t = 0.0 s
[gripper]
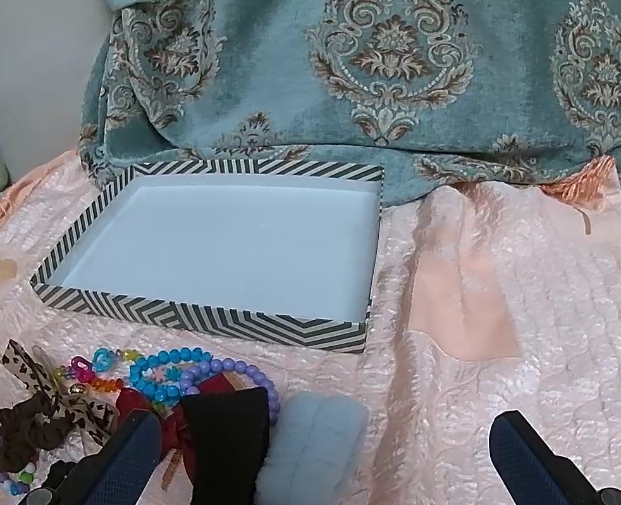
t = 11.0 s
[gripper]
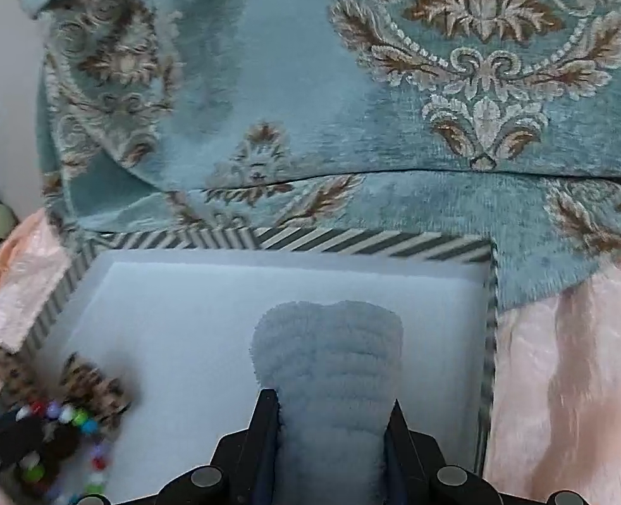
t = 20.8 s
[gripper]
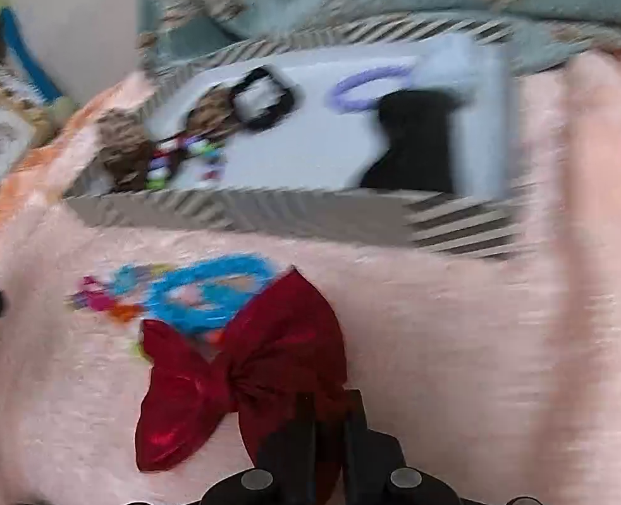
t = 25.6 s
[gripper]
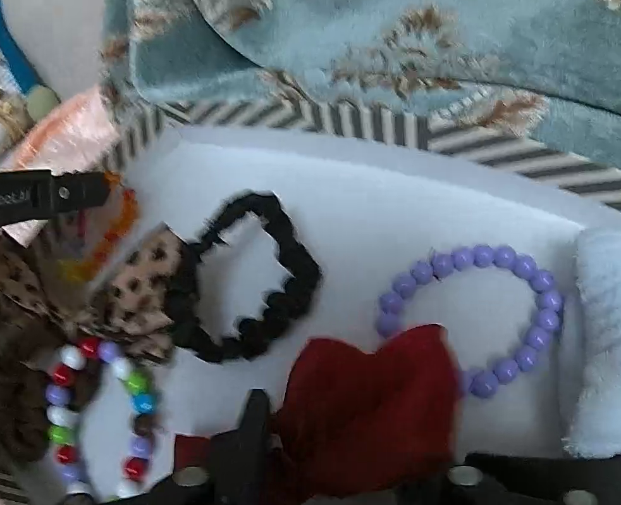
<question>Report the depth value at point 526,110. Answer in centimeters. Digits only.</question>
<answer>18</answer>
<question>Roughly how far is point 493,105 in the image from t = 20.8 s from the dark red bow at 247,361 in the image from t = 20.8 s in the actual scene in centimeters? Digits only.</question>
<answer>23</answer>
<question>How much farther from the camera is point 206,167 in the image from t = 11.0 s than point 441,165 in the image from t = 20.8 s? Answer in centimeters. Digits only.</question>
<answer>17</answer>
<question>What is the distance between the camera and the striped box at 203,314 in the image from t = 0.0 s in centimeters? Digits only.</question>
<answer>28</answer>
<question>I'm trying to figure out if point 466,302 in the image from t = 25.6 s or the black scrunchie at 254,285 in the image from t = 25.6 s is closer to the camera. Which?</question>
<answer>point 466,302 in the image from t = 25.6 s</answer>
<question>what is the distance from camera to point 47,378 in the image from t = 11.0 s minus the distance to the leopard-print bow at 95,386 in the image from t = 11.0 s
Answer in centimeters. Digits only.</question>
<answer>6</answer>
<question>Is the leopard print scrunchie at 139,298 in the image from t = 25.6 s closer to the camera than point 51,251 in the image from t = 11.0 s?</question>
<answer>Yep</answer>
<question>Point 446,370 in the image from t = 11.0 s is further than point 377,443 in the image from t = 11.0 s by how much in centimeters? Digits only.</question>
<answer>9</answer>
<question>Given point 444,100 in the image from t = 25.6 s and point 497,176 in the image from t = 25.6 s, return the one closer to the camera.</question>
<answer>point 497,176 in the image from t = 25.6 s</answer>
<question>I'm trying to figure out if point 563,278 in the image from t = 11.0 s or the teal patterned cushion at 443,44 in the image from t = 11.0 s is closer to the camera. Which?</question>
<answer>point 563,278 in the image from t = 11.0 s</answer>
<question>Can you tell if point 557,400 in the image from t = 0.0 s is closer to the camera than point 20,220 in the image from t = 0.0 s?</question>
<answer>Yep</answer>
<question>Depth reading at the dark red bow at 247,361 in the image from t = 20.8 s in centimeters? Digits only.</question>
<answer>14</answer>
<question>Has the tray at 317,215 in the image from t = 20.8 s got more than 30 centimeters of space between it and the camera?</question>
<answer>Nope</answer>
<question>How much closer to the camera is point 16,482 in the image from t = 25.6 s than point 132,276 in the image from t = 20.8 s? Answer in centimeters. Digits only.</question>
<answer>10</answer>
